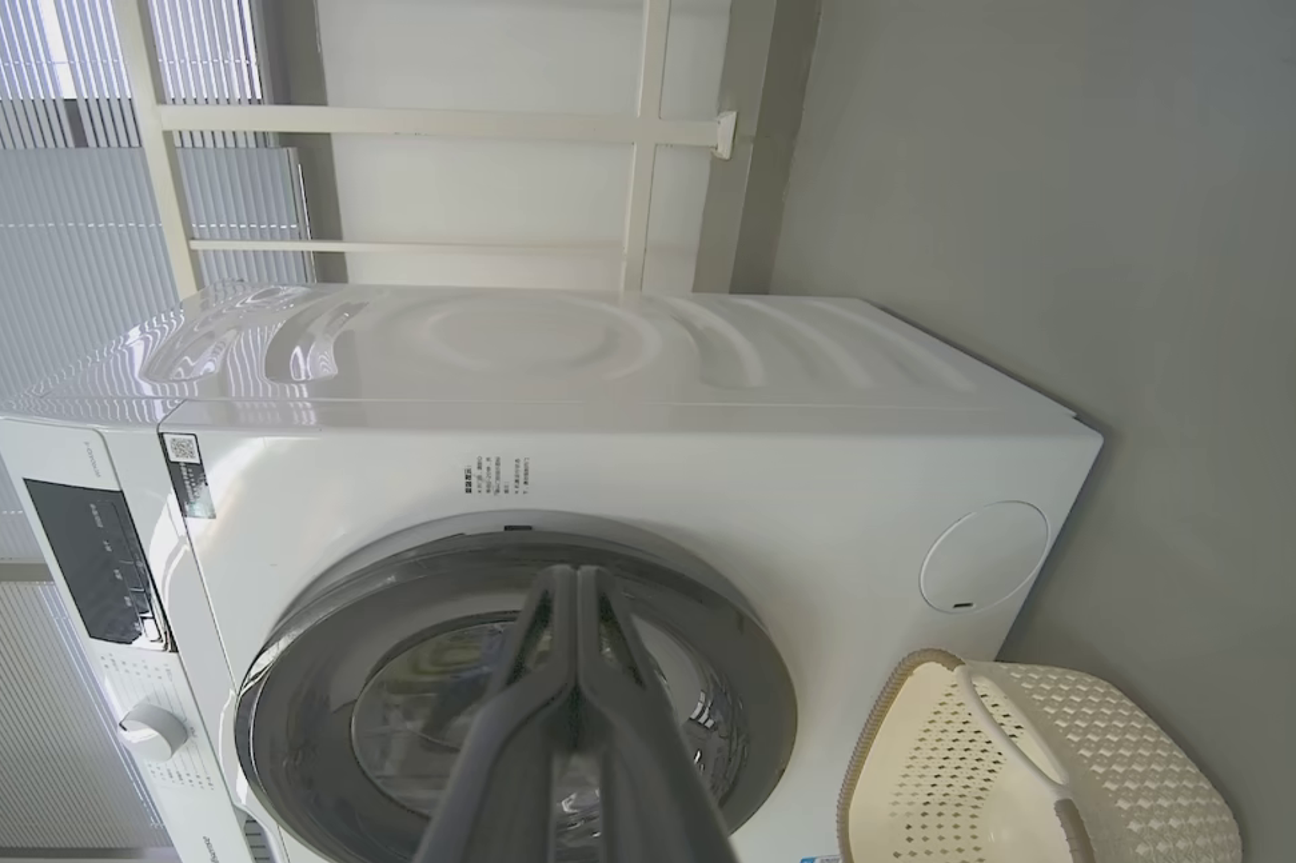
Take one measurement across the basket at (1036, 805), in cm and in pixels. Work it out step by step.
True span ≈ 28.3 cm
Edge pixels: (838, 805), (1227, 805)
Span in the image = 1227 - 838 = 389 px
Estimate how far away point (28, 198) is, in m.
1.050
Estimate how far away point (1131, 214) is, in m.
0.445
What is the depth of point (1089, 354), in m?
0.489
